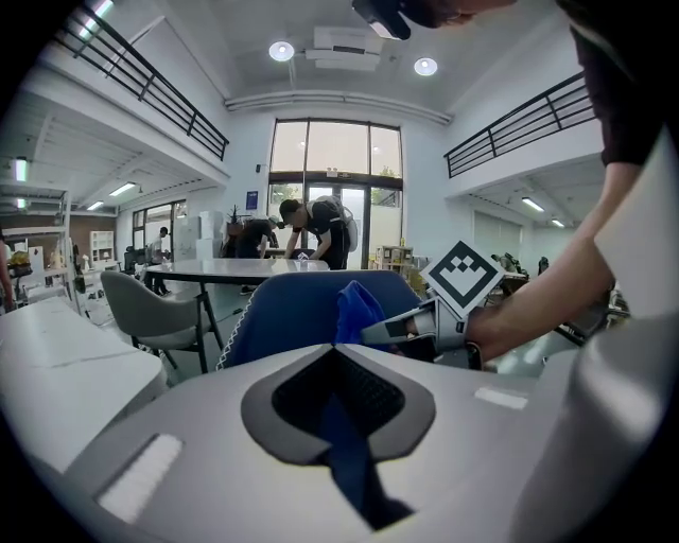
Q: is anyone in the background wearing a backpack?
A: Yes, one person is.
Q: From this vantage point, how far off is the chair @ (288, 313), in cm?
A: 22
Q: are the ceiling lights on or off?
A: The ceiling lights are on.
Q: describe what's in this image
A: A fisheye view of a bright, high-ceilinged indoor space with tables, chairs and several people, and an arm in the foreground with a black-and-white marker at the wrist, next to something blue.
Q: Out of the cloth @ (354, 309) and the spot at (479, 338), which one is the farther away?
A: cloth @ (354, 309)
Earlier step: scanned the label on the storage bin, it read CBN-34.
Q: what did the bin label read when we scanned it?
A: CBN-34
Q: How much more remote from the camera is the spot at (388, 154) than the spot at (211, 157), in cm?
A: 133
